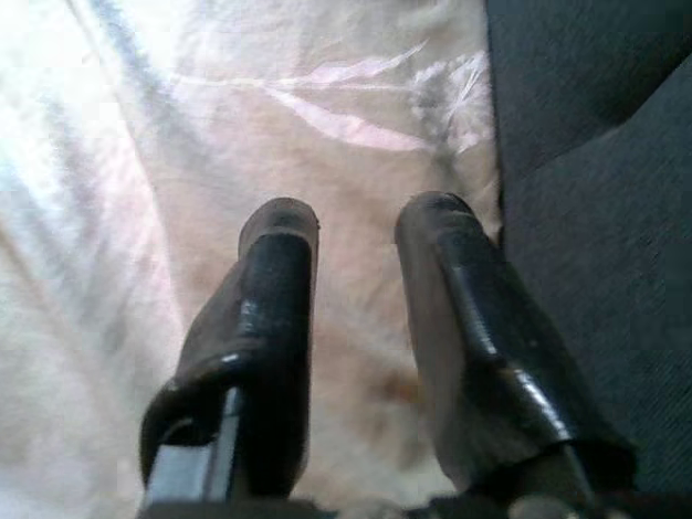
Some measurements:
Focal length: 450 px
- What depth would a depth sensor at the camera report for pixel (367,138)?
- About 21.5 cm.
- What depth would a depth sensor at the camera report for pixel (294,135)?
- About 21.4 cm.
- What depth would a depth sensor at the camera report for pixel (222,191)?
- About 20.2 cm.
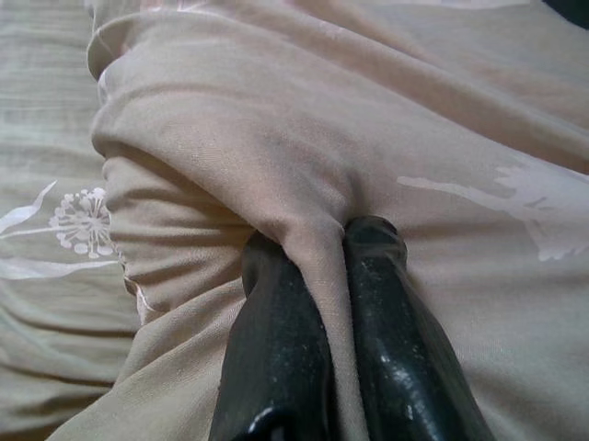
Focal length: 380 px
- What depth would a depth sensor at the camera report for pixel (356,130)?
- About 11.6 cm.
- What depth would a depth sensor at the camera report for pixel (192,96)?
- About 11.1 cm.
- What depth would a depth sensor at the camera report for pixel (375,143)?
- About 11.5 cm.
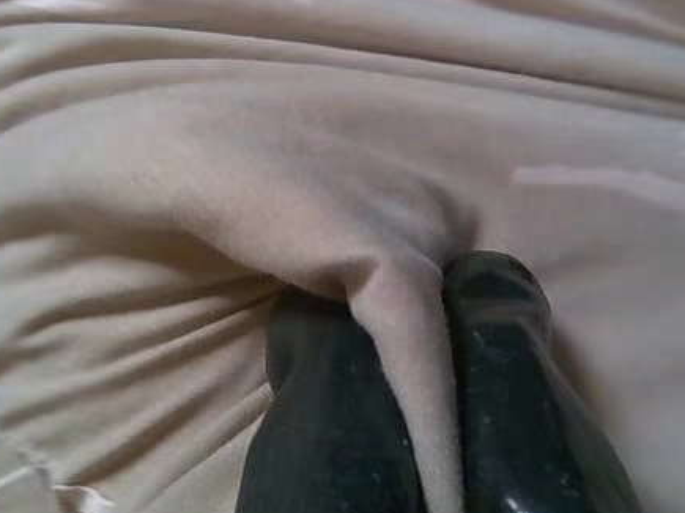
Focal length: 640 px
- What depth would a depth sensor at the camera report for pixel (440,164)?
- About 11.2 cm.
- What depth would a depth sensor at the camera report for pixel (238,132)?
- About 8.3 cm.
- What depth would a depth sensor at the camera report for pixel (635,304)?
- About 10.7 cm.
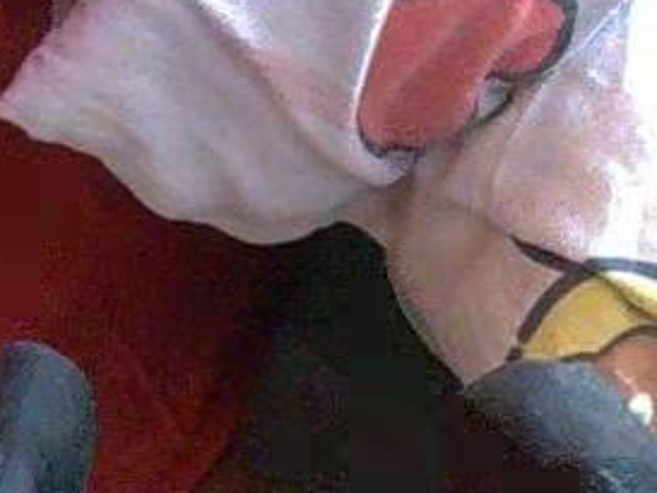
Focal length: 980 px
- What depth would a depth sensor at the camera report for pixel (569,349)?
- About 26.1 cm.
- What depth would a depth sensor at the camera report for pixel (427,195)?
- About 30.1 cm.
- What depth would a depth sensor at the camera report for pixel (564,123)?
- About 26.1 cm.
